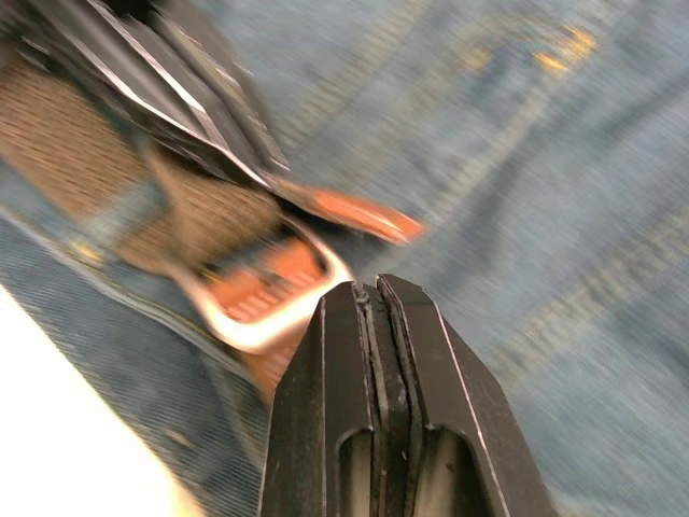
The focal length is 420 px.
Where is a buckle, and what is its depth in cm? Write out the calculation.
Position in the image: (256, 309)
Edge pixels: (205, 321), (318, 238)
Size in the image = √((318 - 205)² + (321 - 238)²) = 140 px
Actual size ≈ 3.5 cm
Distance = focal length × actual size / size in the image = 420 × 3.5 / 140 = 10.5 cm
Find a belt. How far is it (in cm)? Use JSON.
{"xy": [92, 64], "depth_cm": 10.2}
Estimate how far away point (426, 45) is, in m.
0.167
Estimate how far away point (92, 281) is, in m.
0.121
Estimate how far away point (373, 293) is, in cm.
7.9
